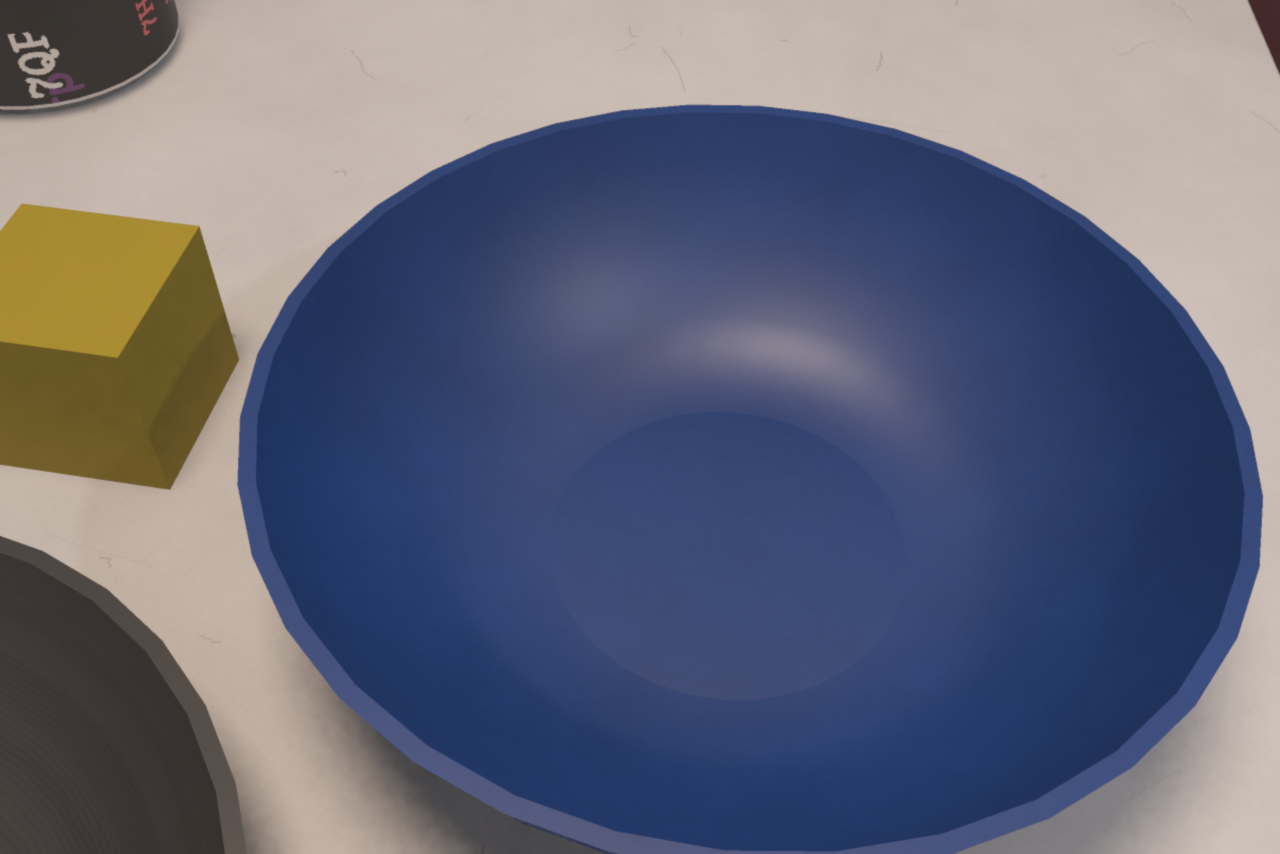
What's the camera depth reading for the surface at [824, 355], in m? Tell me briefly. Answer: 0.293 m.
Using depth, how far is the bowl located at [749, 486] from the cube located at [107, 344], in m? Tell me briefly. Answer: About 0.131 m, straight-line.
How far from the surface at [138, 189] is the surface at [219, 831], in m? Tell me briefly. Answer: ~0.208 m
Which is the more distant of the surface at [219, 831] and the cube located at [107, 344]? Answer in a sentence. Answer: The cube located at [107, 344] is the more distant one.
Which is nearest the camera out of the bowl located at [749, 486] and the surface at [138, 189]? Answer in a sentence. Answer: That's the bowl located at [749, 486].
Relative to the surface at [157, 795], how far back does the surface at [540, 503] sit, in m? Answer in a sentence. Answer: The surface at [540, 503] is farther by 0.063 m.
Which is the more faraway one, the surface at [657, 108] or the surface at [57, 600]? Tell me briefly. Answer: Looks like the surface at [657, 108].
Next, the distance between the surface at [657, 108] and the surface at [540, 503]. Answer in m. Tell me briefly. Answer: About 0.092 m, straight-line.
